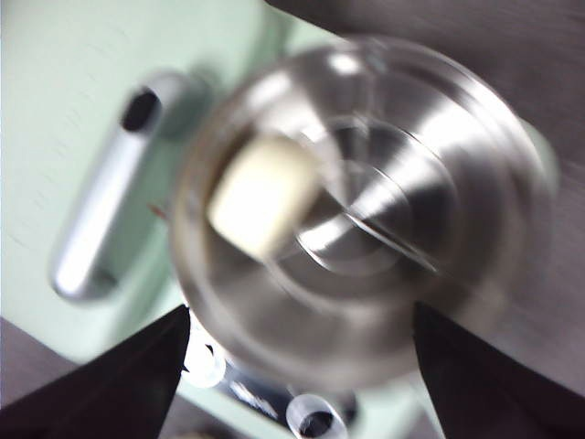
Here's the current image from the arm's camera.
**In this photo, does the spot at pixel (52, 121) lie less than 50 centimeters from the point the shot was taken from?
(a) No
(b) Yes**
b

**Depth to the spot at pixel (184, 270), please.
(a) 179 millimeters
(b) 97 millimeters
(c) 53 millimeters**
a

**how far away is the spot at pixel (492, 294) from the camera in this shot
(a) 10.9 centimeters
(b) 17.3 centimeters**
b

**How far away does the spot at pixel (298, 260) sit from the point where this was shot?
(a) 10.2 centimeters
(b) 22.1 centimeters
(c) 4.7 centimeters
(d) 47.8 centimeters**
b

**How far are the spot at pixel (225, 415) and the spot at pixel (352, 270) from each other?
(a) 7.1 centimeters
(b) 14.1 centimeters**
b

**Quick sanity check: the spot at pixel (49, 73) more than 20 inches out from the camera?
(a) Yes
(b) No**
b

